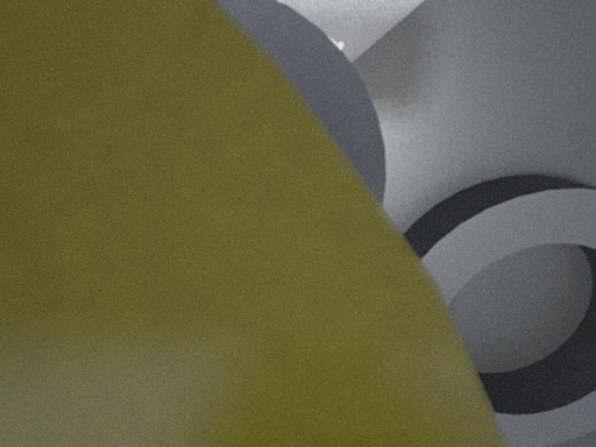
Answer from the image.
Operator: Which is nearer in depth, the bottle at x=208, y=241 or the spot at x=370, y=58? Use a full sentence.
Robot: Looking at the bottle at x=208, y=241 and the spot at x=370, y=58, what sits nearer the lens is the bottle at x=208, y=241.
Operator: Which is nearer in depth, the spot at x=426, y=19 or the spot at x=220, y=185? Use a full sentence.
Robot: Looking at the spot at x=426, y=19 and the spot at x=220, y=185, what sits nearer the lens is the spot at x=220, y=185.
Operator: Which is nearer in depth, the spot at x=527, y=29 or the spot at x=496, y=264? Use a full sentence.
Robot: Looking at the spot at x=527, y=29 and the spot at x=496, y=264, what sits nearer the lens is the spot at x=527, y=29.
